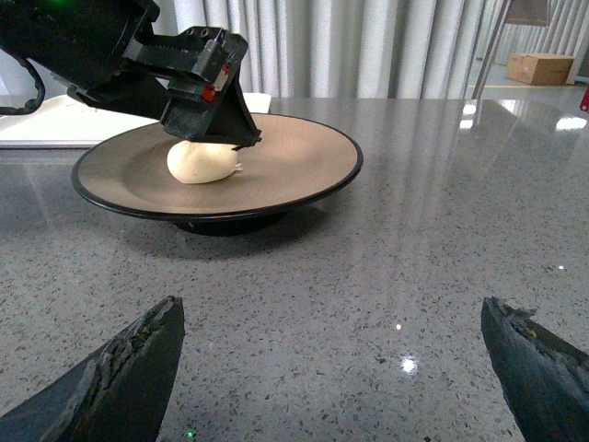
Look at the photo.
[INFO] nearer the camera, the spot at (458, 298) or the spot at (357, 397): spot at (357, 397)
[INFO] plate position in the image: (304, 165)
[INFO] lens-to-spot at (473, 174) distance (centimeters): 38.8
